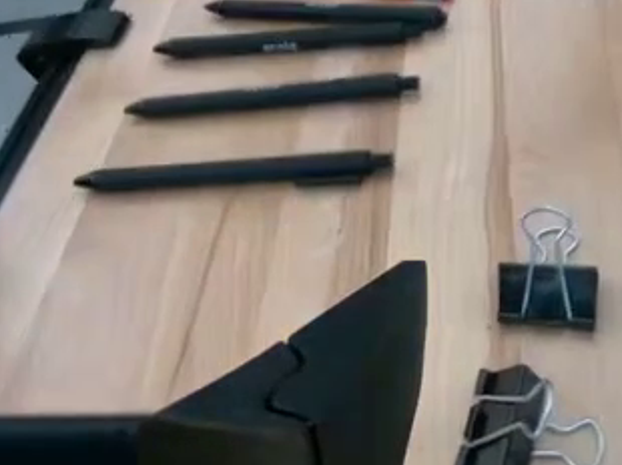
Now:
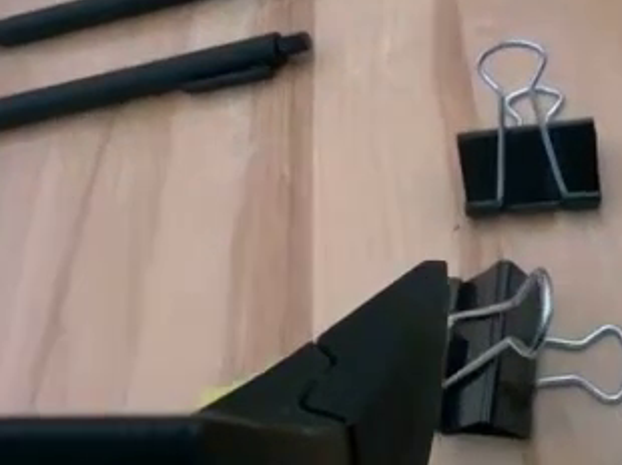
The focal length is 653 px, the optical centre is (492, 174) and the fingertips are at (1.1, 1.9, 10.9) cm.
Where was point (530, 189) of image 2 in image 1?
[546, 310]
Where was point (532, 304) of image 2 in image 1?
[539, 400]
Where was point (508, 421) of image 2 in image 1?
out of view
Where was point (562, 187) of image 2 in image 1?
[569, 313]
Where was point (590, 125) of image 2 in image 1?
[595, 271]
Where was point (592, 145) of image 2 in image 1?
[595, 288]
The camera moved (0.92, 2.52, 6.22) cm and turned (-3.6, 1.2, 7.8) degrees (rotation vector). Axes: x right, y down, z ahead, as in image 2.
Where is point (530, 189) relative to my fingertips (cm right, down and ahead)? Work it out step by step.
In image 1: (546, 310)
Lens distortion: small
Without the rotation = (546, 310) rotated by (3.6, -1.2, -7.8) degrees = (547, 260)
Parallax in y = 260 - 189 = 71 px
Pixels from centre = 260 - 174 = 86 px
Depth = (focal length * move down - pixels from centre * move ahead) / parallax = (653 * 2.52 - 86 * 6.22) / 71 = (1645.56 - 534.92) / 71 = 1110.64 / 71 = 15.6 cm
Right of the camera = (x - centre x) * depth / focal length = (530 - 492) * 15.6 / 653 = 0.9 cm
Down from the camera = (y - centre y) * depth / focal length = (189 - 174) * 15.6 / 653 = 0.4 cm
From the fingertips = (right, down, depth) - fingertips = (0.9, 0.4, 15.6) - (1.1, 1.9, 10.9) = (-0.2, -1.5, 4.7) cm
If I closed now, would that point be between the fingertips? no
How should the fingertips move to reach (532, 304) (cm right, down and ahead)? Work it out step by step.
In image 1: (539, 400)
Lens distortion: small
Without the rotation = (539, 400) rotated by (3.6, -1.2, -7.8) degrees = (551, 347)
Parallax in y = 347 - 304 = 43 px
Pixels from centre = 347 - 174 = 173 px
Depth = (focal length * move down - pixels from centre * move ahead) / parallax = (653 * 2.52 - 173 * 6.22) / 43 = (1645.56 - 1076.06) / 43 = 569.5 / 43 = 13.2 cm
Right of the camera = (x - centre x) * depth / focal length = (532 - 492) * 13.2 / 653 = 0.8 cm
Down from the camera = (y - centre y) * depth / focal length = (304 - 174) * 13.2 / 653 = 2.6 cm
From the fingertips = (right, down, depth) - fingertips = (0.8, 2.6, 13.2) - (1.1, 1.9, 10.9) = (-0.3, 0.7, 2.3) cm
If I closed now, would that point be between the fingertips? no
